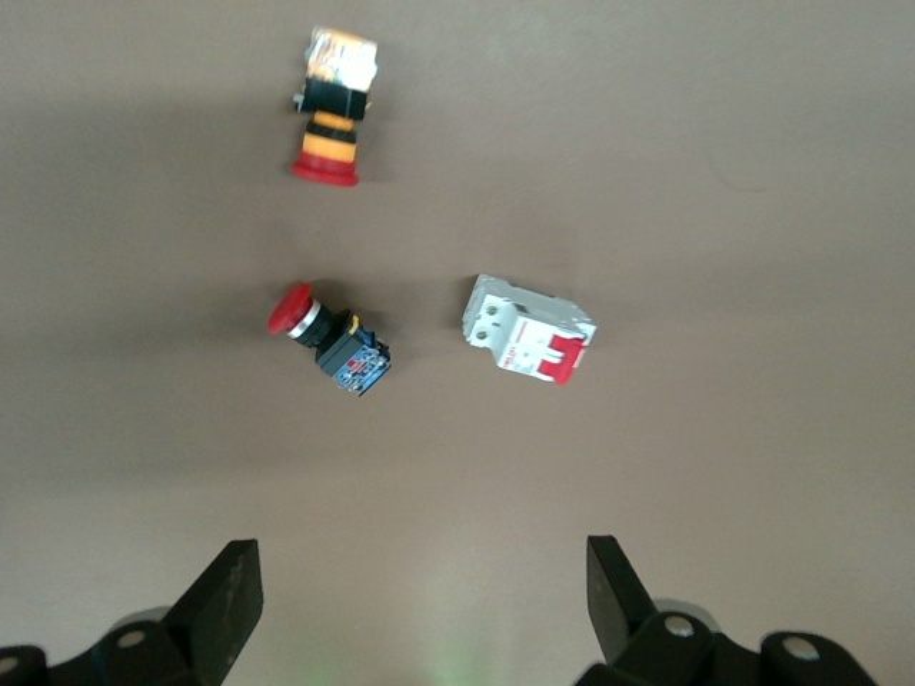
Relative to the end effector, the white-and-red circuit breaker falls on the right.
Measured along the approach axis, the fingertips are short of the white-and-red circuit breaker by 17 centimetres.
